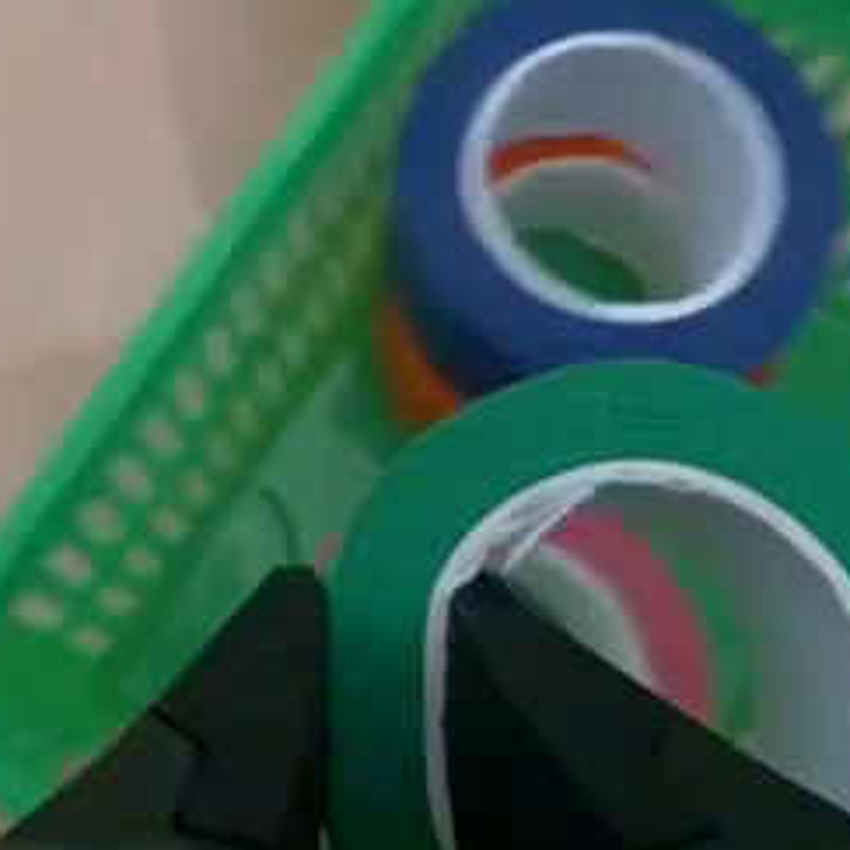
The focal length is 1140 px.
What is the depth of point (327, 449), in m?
0.19
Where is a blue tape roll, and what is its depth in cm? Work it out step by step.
Position in the image: (508, 330)
Edge pixels: (396, 195), (839, 161)
Size in pixels = sqrt((839 - 396)^2 + (195 - 161)^2) = 444 px
Real size ≈ 6.0 cm
Distance from the camera = focal length * real size / size in pixels = 1140 * 6.0 / 444 = 15.4 cm
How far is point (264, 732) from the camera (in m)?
0.07
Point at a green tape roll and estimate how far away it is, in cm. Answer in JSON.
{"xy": [655, 438], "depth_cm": 10.5}
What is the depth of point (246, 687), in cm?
7.9
